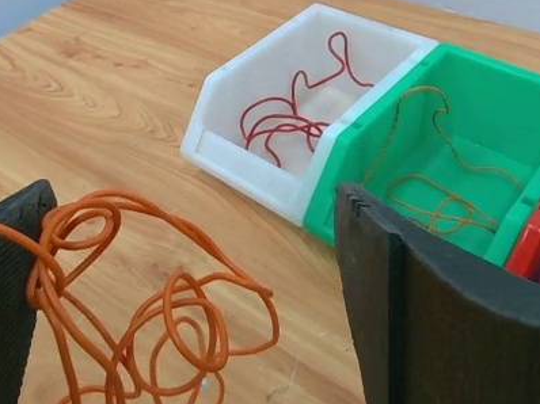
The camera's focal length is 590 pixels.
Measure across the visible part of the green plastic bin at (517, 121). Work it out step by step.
Real span ~ 12.0 cm
Edge pixels: (369, 107), (532, 211)
Span in pixels = sqrt((532 - 369)**2 + (211 - 107)**2) = 193 px
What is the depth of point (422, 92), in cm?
43.7
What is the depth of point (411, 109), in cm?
43.5
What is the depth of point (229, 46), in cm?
63.2
